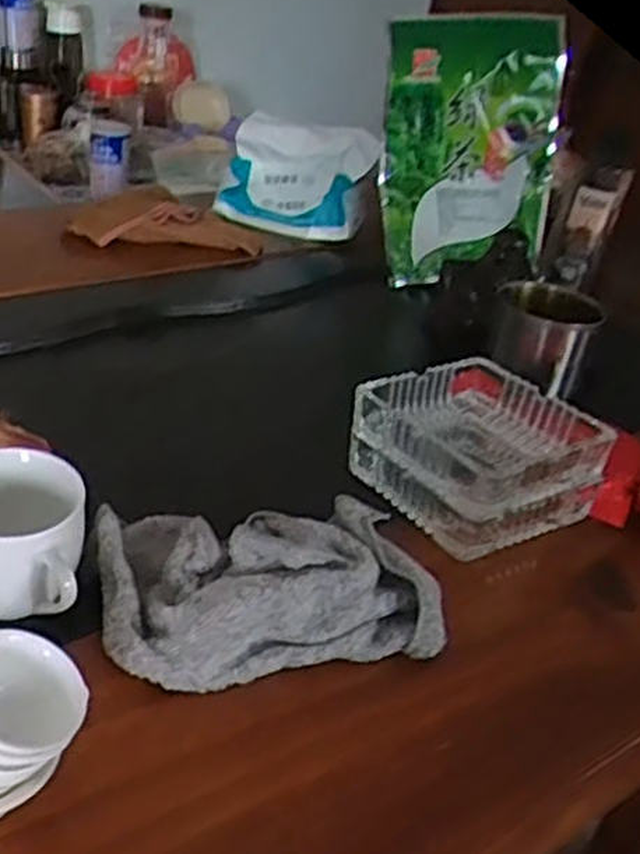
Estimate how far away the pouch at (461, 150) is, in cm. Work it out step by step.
Edges: (452, 13), (433, 284)
Physical size ≈ 26.7 cm
Apparent size = √((452 − 433)² + (284 − 13)²) = 272 px
Focal length ≈ 920 px
Distance from the camera = focal length × physical size ÷ apparent size = 920 × 26.7 ÷ 272 = 90.3 cm
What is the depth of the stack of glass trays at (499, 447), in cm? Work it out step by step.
Edges: (349, 438), (617, 438)
Physical size ≈ 17.4 cm
Apparent size = 617 − 349 = 268 px
Distance from the camera = focal length × physical size ÷ apparent size = 920 × 17.4 ÷ 268 = 59.7 cm
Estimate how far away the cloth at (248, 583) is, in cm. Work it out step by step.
Edges: (101, 605), (441, 589)
Physical size ≈ 18.2 cm
Apparent size = √((441 − 101)² + (605 − 589)²) = 340 px
Distance from the camera = focal length × physical size ÷ apparent size = 920 × 18.2 ÷ 340 = 49.2 cm
